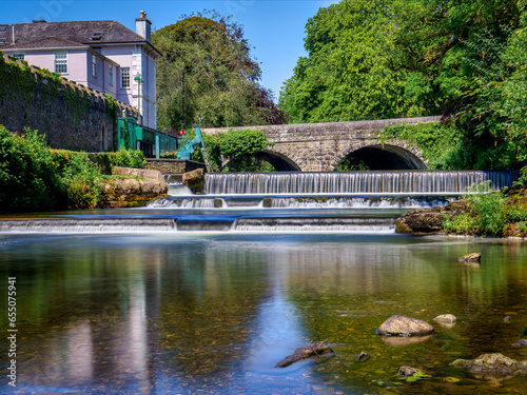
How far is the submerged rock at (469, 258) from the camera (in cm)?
844.1
